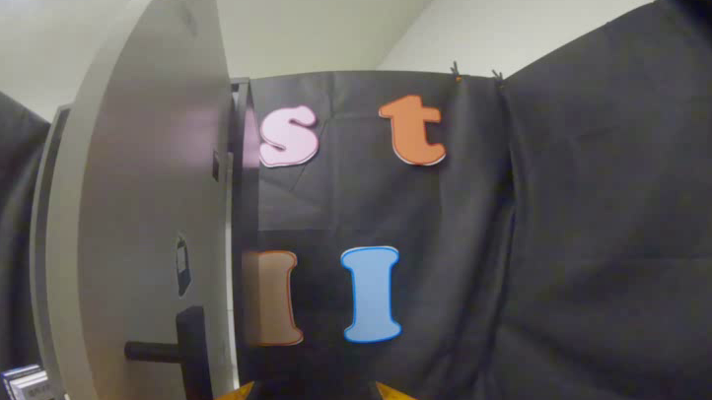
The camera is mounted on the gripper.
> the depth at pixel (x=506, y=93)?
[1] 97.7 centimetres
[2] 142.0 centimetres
[1]
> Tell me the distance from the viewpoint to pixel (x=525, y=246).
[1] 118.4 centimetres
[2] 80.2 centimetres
[2]
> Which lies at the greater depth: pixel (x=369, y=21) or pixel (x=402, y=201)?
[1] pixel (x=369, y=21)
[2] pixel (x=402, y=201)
[1]
